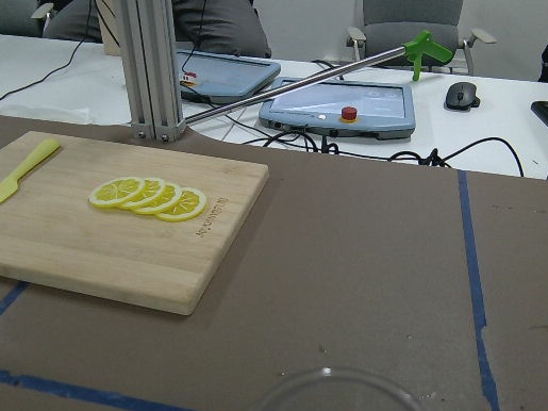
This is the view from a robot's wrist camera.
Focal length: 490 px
**What's the distance from my viewpoint to the point at (461,314)?**
~0.416 meters

**Depth reading at the point at (328,328)?**
~0.404 meters

**What is the distance between the camera and the point at (76,192)?**
~0.539 meters

**Distance from the point at (328,328) to the point at (76,192)?**
~0.314 meters

**how far away is the point at (95,92) from the camera in this shot**
~1.108 meters

